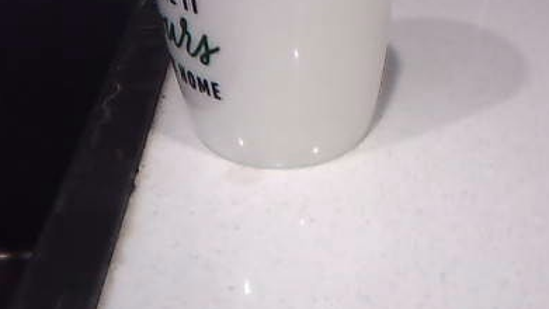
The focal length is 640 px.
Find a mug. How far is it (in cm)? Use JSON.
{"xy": [284, 28], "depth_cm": 20.8}
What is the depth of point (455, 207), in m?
0.235
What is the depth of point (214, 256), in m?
0.214
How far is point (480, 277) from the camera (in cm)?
21.0
